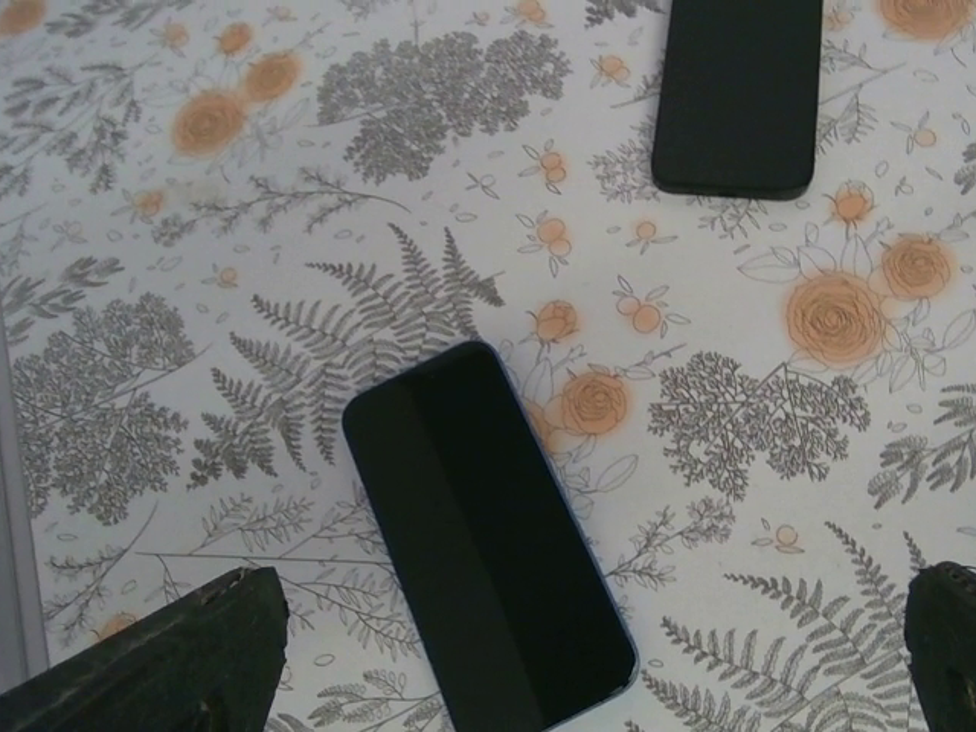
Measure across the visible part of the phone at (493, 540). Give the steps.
Real span ≈ 7.0 cm
Opposite edges: (400, 583), (568, 507)
Span in the image = √((568 − 400)² + (583 − 507)²) = 184 px
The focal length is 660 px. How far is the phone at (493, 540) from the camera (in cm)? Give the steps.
Depth = focal length × real span / span in the image = 660 × 7.0 / 184 = 25.1 cm
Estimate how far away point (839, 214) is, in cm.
28.6
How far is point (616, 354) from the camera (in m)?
0.277
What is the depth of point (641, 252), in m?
0.291
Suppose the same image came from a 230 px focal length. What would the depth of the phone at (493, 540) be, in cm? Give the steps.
Depth = focal length × real span / span in the image = 230 × 7.0 / 184 = 8.8 cm
